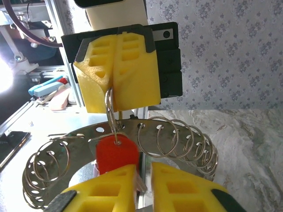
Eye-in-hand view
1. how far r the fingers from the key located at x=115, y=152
21 millimetres
